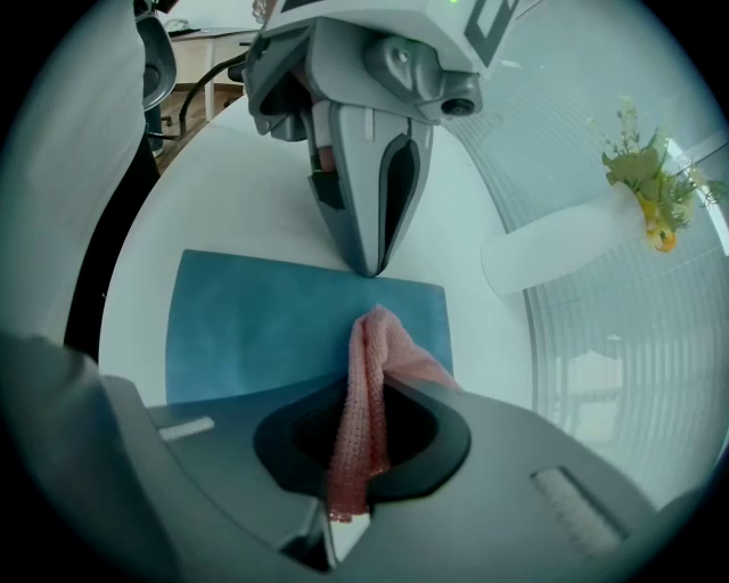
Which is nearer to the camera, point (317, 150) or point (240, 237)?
point (317, 150)

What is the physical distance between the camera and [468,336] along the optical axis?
191 mm

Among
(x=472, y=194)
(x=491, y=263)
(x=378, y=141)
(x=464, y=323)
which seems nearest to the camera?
(x=378, y=141)

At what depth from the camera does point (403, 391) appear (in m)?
0.079

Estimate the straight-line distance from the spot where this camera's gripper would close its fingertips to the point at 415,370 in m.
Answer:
0.045

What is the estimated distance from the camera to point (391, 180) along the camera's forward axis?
0.110 m

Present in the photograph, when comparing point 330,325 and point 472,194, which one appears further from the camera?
point 472,194

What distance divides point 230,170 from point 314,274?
0.427ft

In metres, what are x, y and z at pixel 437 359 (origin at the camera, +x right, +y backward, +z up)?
(0.066, -0.146, -0.067)

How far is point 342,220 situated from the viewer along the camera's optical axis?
91 mm

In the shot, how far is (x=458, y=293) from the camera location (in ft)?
0.657

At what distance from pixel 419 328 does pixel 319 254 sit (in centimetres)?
10.5

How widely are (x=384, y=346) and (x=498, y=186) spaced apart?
25.58 inches

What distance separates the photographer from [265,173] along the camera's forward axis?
128 mm

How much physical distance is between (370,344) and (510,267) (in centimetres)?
25.2

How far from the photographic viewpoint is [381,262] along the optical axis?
127 mm

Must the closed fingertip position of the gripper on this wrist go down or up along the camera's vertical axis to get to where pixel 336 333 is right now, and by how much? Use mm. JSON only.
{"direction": "up", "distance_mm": 22}

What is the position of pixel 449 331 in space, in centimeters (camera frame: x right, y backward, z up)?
(8.4, -16.2, -4.6)

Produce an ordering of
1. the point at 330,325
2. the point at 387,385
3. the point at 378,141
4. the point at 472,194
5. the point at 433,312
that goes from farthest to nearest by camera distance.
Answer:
the point at 472,194 → the point at 433,312 → the point at 330,325 → the point at 387,385 → the point at 378,141

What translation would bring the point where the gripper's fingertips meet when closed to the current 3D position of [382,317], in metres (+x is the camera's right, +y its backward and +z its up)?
(0.018, -0.017, 0.031)

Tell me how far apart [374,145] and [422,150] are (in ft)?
0.174

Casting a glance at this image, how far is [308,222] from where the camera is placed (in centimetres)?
13.4

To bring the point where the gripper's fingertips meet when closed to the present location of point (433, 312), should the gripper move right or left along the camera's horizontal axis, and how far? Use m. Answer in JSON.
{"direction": "right", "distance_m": 0.071}

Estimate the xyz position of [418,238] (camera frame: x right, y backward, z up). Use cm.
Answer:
(6.0, -19.1, 5.6)

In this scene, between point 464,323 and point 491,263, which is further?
point 491,263

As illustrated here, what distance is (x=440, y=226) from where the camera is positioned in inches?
8.75

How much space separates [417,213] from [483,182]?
47.7cm
